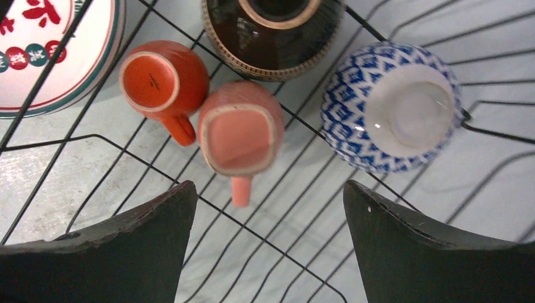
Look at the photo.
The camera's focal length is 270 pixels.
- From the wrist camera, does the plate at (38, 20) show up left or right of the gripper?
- left
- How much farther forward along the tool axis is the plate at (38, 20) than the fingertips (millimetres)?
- 144 mm
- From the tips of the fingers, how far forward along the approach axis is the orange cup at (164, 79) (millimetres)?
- 69 mm
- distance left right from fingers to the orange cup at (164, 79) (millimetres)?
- 68 mm left
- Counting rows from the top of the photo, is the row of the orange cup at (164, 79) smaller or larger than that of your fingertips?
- smaller
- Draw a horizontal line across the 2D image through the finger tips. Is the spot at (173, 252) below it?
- yes
